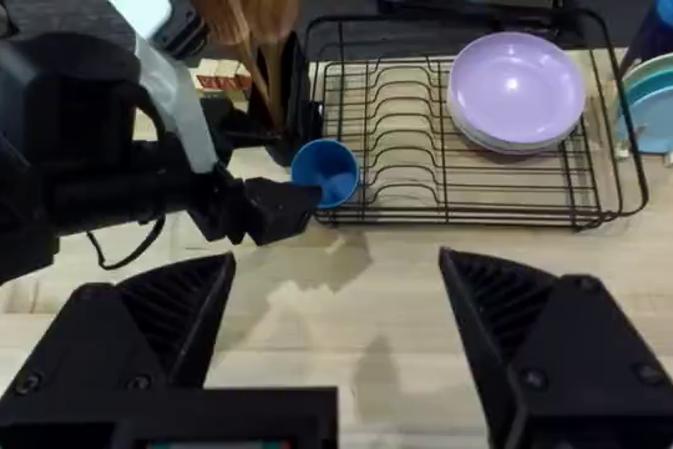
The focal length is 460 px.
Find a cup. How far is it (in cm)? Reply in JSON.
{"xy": [325, 171], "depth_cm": 56.9}
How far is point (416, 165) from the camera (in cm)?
64.4
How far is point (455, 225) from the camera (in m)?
0.606
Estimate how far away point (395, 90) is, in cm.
69.6
